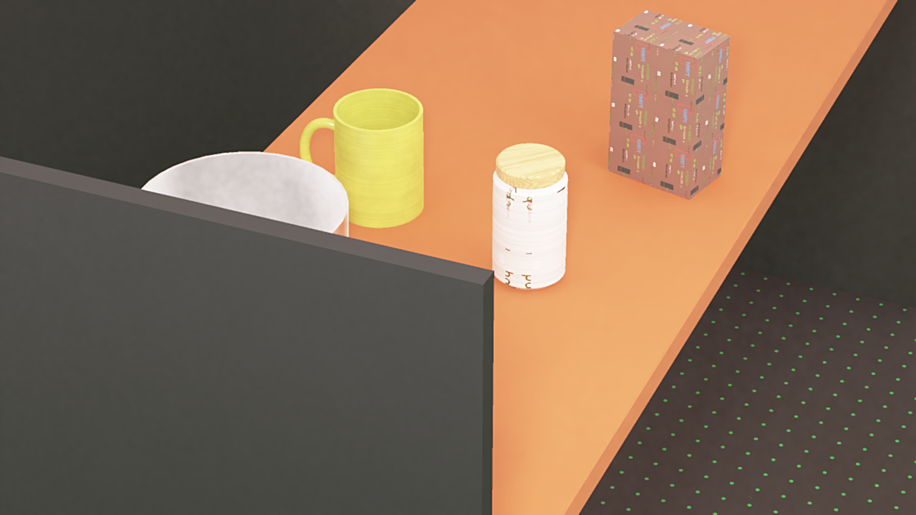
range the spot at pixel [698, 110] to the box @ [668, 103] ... 0.03 metres.
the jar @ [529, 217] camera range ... 2.22 metres.
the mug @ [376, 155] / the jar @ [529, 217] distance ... 0.19 metres.
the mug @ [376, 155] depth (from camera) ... 2.32 metres.
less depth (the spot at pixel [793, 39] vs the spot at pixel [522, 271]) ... The spot at pixel [522, 271].
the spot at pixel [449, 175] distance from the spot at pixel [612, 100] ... 0.19 metres.
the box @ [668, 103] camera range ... 2.37 metres.
